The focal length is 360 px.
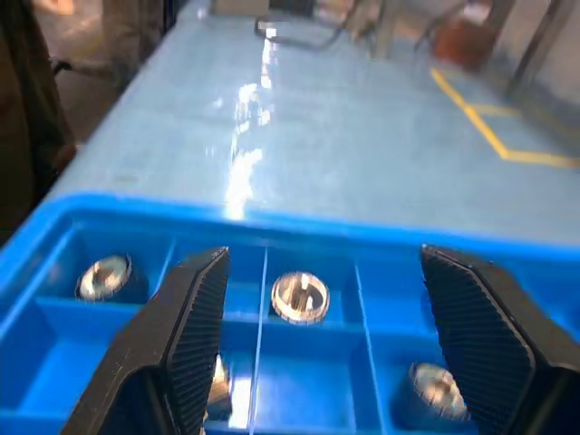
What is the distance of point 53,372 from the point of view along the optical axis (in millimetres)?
172

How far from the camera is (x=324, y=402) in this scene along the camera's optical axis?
0.595ft

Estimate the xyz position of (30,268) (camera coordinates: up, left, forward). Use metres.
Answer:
(-0.024, 0.119, 0.166)

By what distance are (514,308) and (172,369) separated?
6.5 centimetres

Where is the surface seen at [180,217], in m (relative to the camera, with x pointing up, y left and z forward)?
(0.001, 0.057, 0.197)

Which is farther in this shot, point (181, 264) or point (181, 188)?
point (181, 188)

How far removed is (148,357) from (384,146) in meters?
0.423

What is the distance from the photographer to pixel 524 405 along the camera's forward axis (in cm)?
6.4

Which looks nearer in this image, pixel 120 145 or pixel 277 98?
pixel 120 145

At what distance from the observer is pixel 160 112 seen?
429 millimetres

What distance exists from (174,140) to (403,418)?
33.2cm

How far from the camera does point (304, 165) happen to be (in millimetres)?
384

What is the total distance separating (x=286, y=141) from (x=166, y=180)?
14.9 centimetres

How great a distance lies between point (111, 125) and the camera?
0.393 m

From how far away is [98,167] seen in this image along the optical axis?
0.335m

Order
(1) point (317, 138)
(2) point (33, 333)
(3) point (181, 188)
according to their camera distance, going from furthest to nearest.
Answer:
(1) point (317, 138) > (3) point (181, 188) > (2) point (33, 333)

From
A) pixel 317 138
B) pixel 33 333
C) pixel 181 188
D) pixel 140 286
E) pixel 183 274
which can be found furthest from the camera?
pixel 317 138

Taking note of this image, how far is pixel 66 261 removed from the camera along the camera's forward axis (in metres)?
0.188

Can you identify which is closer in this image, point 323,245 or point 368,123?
point 323,245

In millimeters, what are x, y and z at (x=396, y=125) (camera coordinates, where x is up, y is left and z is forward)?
(129, -154, 493)

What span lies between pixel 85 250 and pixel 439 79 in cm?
68.4

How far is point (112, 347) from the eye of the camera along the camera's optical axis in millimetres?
64

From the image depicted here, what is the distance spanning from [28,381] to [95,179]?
0.199 metres
